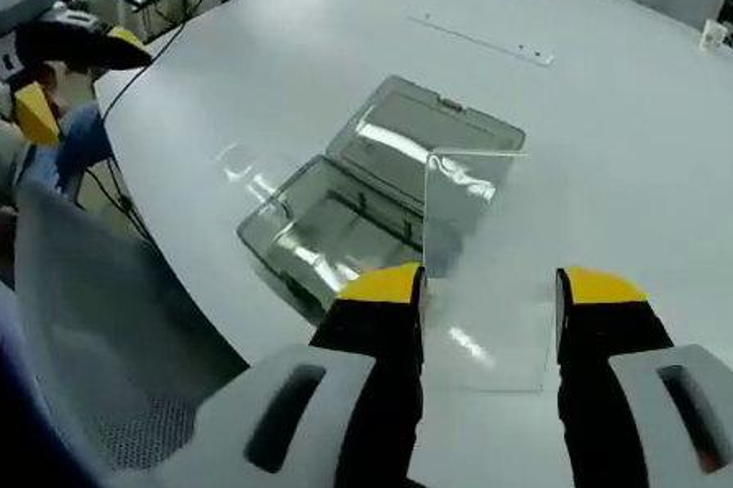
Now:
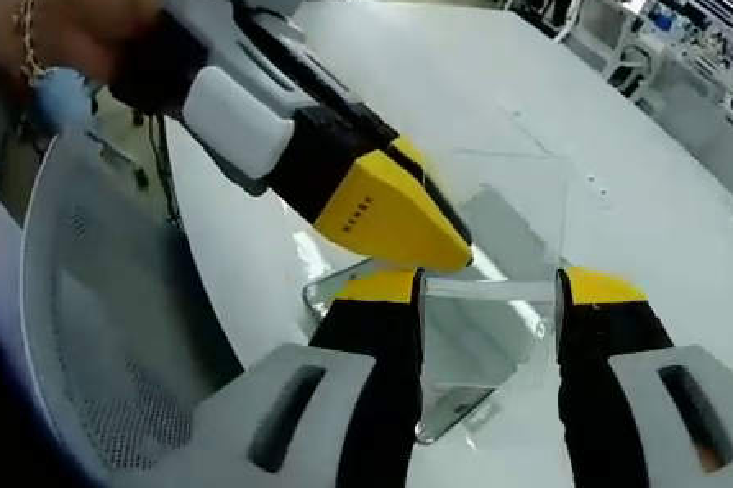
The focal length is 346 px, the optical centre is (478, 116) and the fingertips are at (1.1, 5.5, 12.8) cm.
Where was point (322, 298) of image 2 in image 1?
[263, 233]
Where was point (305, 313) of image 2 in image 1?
[262, 258]
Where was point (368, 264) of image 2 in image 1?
[305, 178]
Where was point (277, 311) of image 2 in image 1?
[239, 267]
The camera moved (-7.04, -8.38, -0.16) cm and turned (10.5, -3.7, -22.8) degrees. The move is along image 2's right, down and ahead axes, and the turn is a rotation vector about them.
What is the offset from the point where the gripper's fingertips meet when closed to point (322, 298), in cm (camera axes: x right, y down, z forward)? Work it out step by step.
Same point in image 1: (263, 233)
Lens distortion: too large to triangulate
Estimated depth ≈ 24.0 cm
Right of the camera ≈ -13.2 cm
Down from the camera ≈ 15.4 cm
Offset = (right, down, depth) - fingertips = (-13.2, 15.4, 24.0) - (1.1, 5.5, 12.8) = (-14.3, 9.9, 11.2) cm
Would closing now pinch that exact spot? no
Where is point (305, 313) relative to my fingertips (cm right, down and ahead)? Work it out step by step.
Same point in image 1: (262, 258)
Lens distortion: too large to triangulate
Estimated depth ≈ 24.8 cm
Right of the camera ≈ -15.7 cm
Down from the camera ≈ 18.0 cm
Offset = (right, down, depth) - fingertips = (-15.7, 18.0, 24.8) - (1.1, 5.5, 12.8) = (-16.8, 12.5, 12.0) cm
Would closing now pinch that exact spot? no
